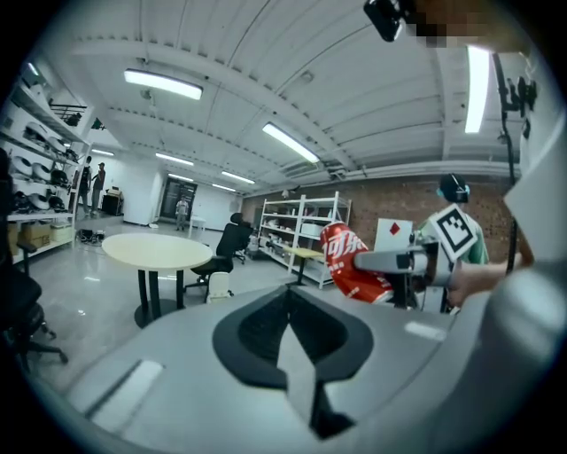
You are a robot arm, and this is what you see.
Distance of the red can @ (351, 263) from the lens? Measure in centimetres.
around 17 cm

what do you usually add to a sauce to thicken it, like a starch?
cornstarch or flour

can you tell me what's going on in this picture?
it's a fisheye view of a workshop-like room with a gripper holding a red can, plus tables, office chairs, shelves and a few people in the background.

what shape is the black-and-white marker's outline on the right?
roughly square

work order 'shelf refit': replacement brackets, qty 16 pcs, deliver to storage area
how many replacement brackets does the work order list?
it lists 16 pcs.

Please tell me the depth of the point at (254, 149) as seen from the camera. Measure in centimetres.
around 287 cm

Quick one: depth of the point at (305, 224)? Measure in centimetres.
around 295 cm

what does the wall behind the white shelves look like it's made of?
it looks like it's made of brick.

